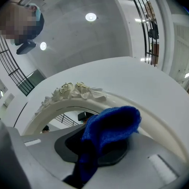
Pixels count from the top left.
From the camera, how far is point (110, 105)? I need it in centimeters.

~10.2 centimeters

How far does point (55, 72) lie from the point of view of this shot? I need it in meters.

~3.827 meters

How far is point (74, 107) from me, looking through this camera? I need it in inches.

~6.7 inches

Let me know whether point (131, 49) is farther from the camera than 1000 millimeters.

yes

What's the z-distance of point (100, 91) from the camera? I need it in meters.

~0.133 meters

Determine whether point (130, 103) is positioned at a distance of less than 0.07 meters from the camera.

no

